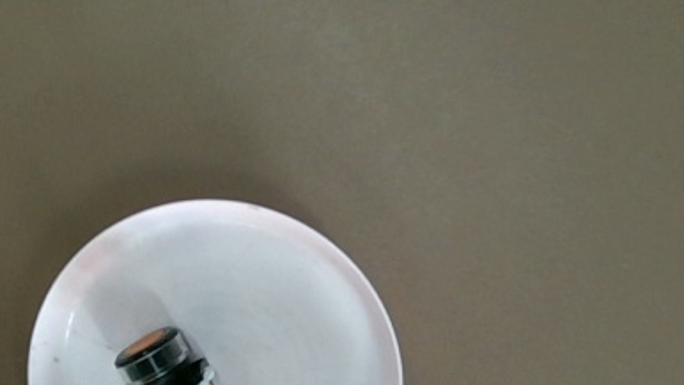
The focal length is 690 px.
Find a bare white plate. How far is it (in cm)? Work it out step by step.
Position in the image: (289, 327)
Opposite edges: (29, 381), (401, 381)
Apparent span = 401 - 29 = 372 px
True span ≈ 18.5 cm
Distance from the camera = focal length × true span / apparent span = 690 × 18.5 / 372 = 34.3 cm
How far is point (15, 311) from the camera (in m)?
0.356
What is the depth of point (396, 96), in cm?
32.9
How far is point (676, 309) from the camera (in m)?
0.337
